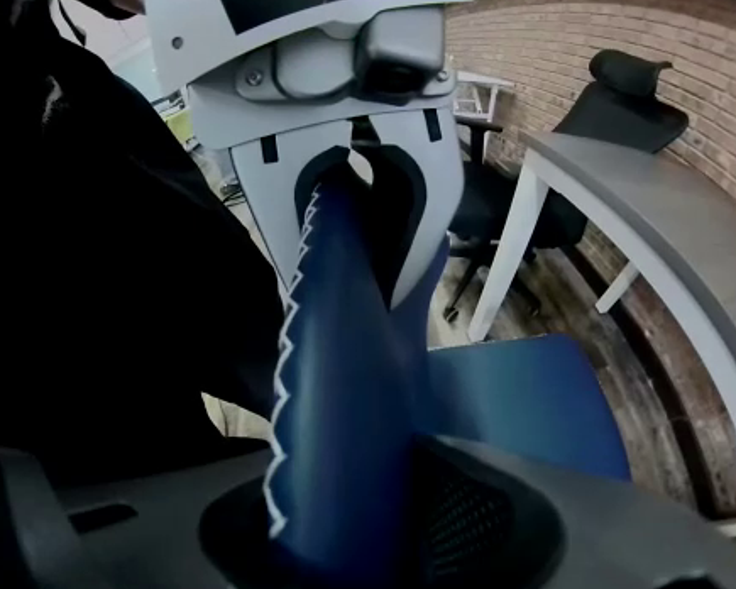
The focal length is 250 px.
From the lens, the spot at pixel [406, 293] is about 6 in away.
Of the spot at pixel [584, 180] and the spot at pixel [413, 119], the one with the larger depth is the spot at pixel [584, 180].
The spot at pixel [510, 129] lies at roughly 58 in from the camera.
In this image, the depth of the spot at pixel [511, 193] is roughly 31 in.
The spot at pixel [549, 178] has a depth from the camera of 15 in.
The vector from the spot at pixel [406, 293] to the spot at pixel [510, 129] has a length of 79 in.
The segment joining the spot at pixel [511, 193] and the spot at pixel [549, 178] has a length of 18 in.
